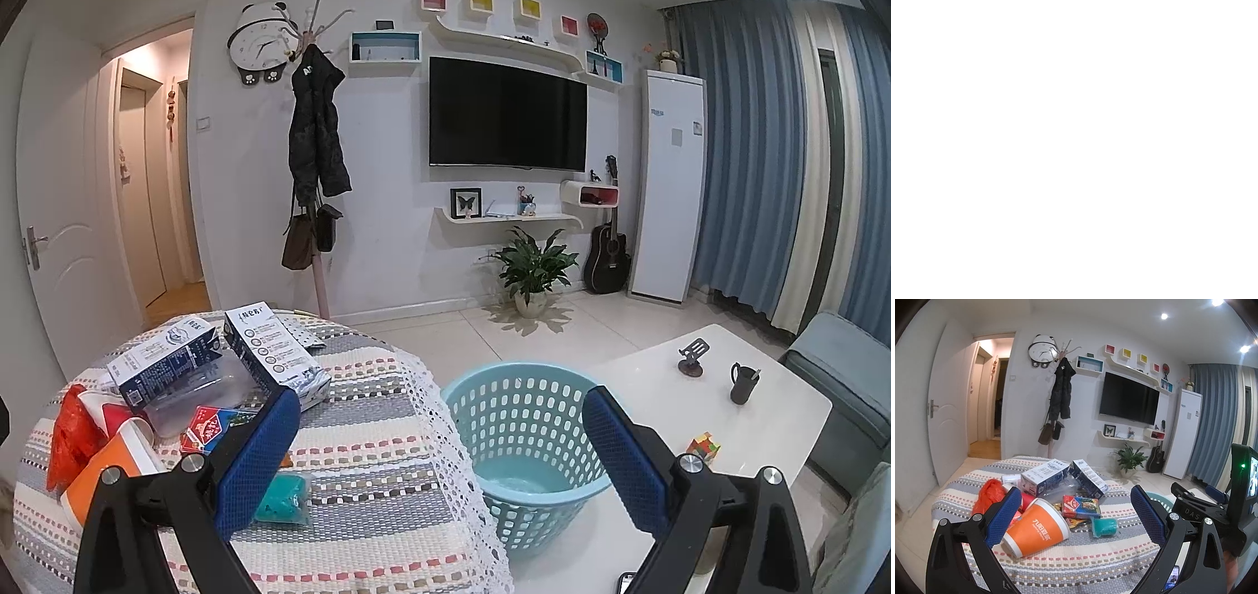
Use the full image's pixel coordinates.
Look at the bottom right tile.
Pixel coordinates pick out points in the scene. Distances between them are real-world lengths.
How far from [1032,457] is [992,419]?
124.87 inches

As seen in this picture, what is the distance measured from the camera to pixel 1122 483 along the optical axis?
1935 millimetres

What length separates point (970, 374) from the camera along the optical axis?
1.605 meters

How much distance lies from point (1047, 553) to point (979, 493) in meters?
0.197

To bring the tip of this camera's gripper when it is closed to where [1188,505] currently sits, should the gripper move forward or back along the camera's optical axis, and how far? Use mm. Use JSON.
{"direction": "back", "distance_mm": 19}

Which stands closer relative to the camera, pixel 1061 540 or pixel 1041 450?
pixel 1061 540

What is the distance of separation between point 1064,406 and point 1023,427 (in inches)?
28.45

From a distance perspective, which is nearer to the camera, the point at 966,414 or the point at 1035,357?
the point at 1035,357

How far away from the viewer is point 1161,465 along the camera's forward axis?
238.1 cm

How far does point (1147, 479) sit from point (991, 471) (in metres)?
2.314

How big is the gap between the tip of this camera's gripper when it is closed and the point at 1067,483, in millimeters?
235

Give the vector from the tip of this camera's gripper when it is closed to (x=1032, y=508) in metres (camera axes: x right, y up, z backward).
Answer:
(-0.082, -0.077, -0.107)

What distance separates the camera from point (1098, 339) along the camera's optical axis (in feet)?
5.139

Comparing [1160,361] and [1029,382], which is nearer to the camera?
[1029,382]

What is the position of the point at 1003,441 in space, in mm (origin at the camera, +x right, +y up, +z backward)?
(-1037, 112, -1790)

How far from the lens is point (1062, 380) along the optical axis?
1.323 m

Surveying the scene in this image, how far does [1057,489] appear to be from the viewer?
1.065 ft

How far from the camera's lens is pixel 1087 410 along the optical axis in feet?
6.227

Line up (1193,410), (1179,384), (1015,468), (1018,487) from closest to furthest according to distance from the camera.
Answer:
(1018,487) < (1015,468) < (1193,410) < (1179,384)

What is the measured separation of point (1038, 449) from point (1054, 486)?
1677 millimetres

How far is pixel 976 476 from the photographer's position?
354 mm

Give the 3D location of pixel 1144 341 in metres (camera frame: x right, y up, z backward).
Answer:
(1.187, 1.873, -1.667)

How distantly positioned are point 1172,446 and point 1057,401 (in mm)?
2162

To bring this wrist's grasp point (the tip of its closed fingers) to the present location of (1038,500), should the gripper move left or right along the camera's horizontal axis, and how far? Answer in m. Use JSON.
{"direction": "left", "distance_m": 0.076}

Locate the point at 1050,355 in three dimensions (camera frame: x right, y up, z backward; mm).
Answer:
(-343, 1224, -1520)

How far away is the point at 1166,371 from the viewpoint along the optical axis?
1.895 m

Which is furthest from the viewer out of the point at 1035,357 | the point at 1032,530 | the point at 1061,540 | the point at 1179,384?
the point at 1179,384
